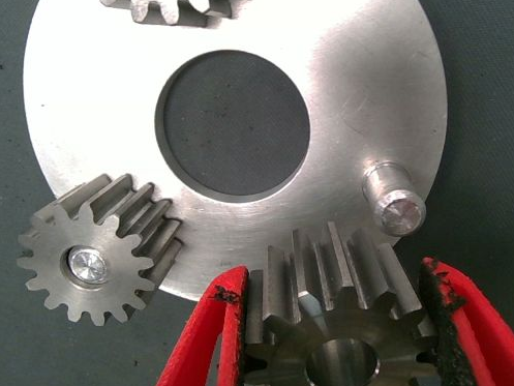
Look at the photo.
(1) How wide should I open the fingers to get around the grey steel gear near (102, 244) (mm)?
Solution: 38 mm
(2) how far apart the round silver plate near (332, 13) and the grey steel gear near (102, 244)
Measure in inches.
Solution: 3.7 in
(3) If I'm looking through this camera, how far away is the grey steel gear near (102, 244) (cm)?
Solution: 11.1 cm
